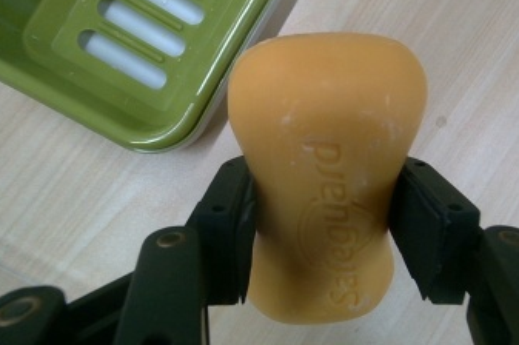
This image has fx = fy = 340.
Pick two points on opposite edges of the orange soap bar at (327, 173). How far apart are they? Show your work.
Real span ~ 7.7 cm
Opposite edges: (327, 34), (327, 321)
Span in the image = 321 - 34 = 287 px
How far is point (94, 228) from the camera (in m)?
0.160
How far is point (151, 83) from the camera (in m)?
0.155
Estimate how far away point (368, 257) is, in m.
0.089
